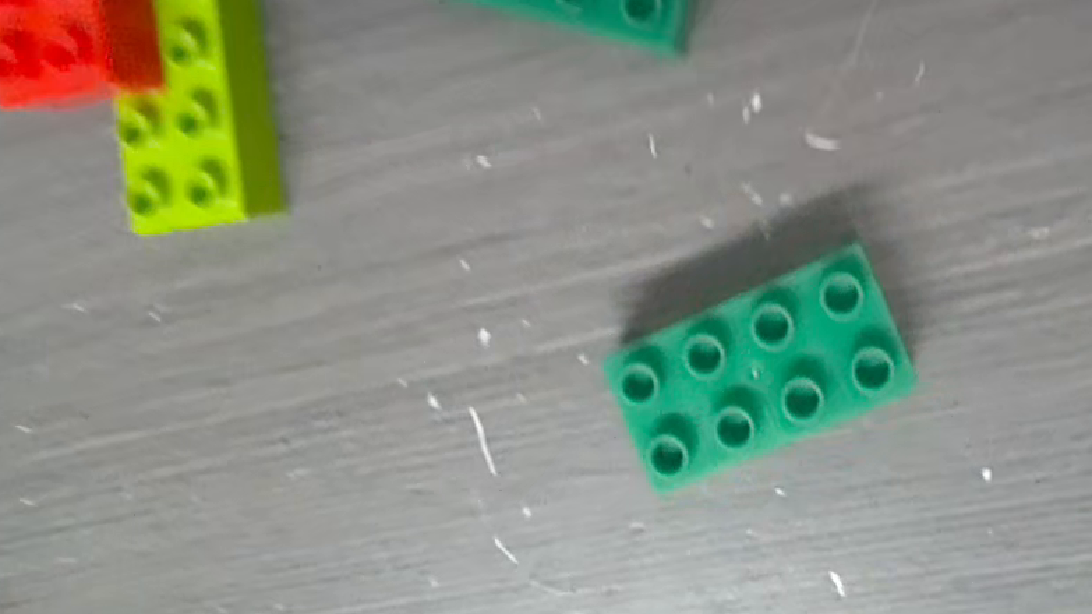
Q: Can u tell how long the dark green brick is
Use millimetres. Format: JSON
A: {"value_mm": 63}
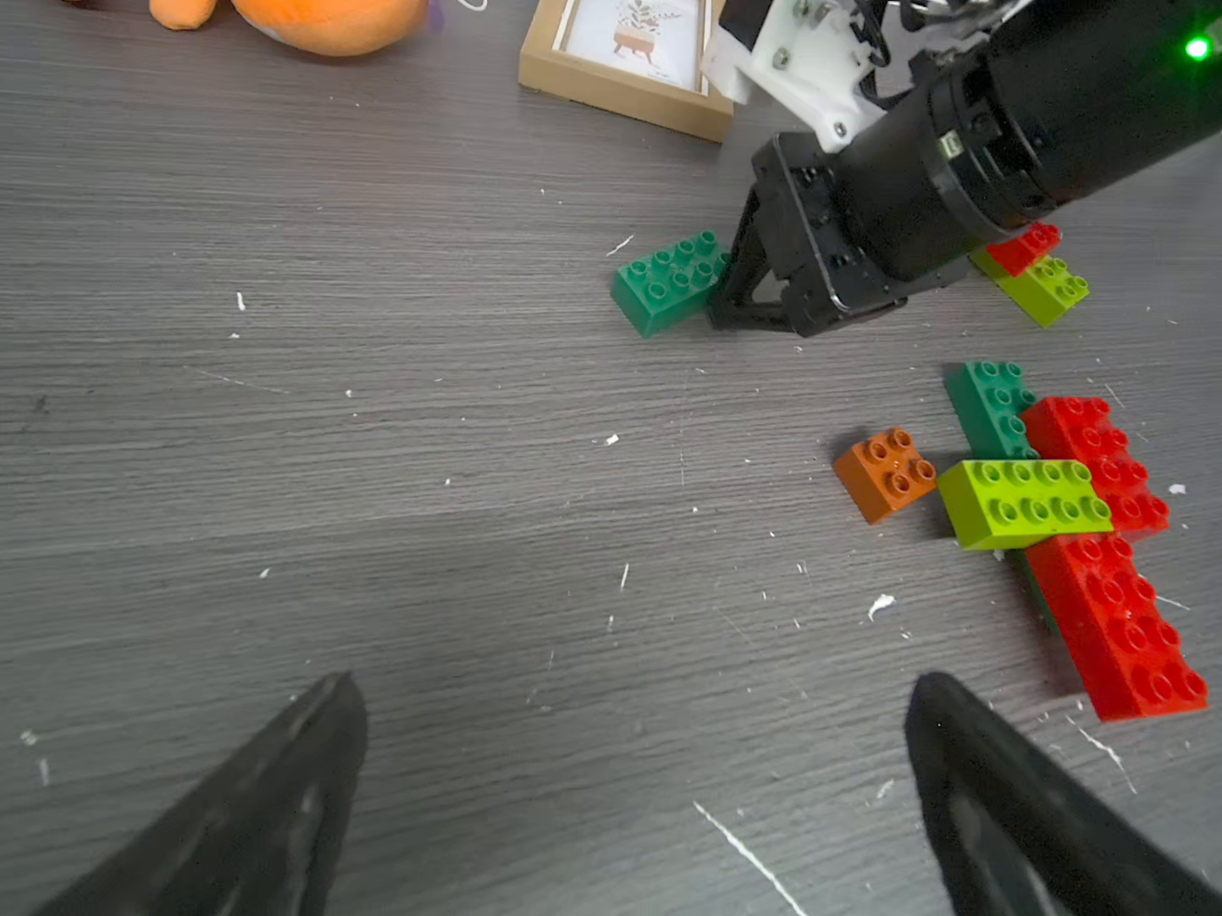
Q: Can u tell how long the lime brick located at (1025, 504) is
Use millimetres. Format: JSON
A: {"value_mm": 67}
